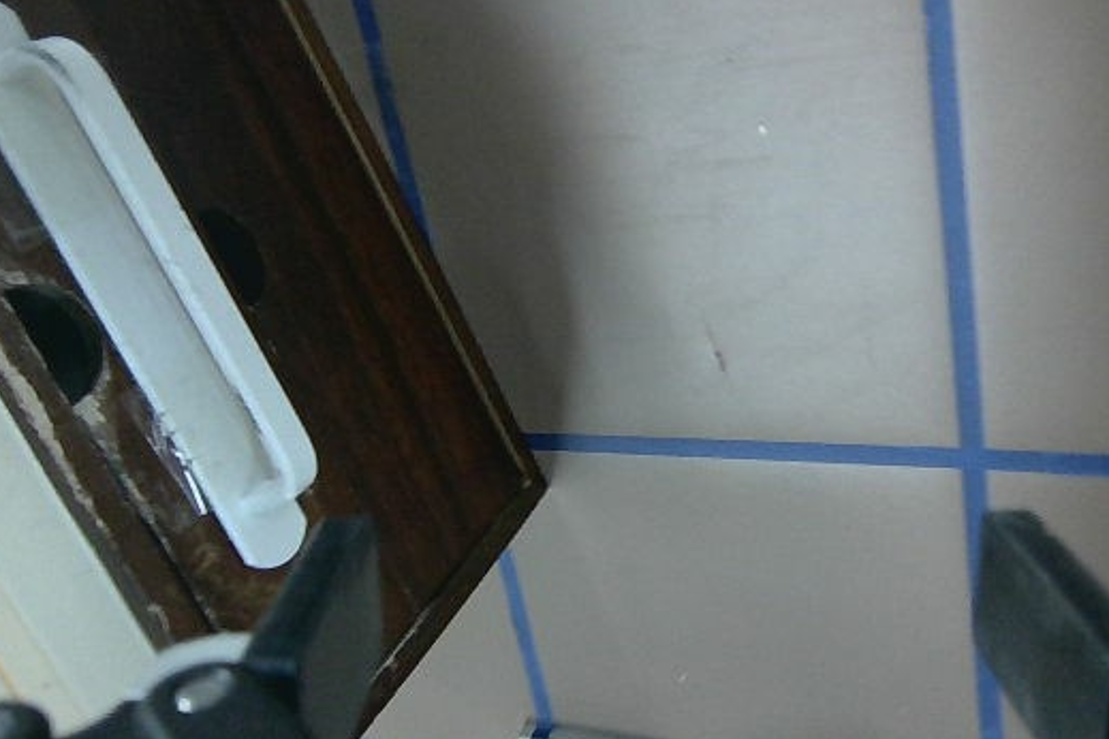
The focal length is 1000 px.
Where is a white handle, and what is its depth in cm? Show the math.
Location: (60, 124)
Edge pixels: (88, 297), (196, 236)
Span in the image = sqrt((196 - 88)^2 + (297 - 236)^2) = 124 px
Physical span ≈ 3.8 cm
Distance = focal length * physical span / span in the image = 1000 * 3.8 / 124 = 30.6 cm
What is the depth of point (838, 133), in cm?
38.1
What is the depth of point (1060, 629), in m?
0.113
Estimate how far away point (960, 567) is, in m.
0.437
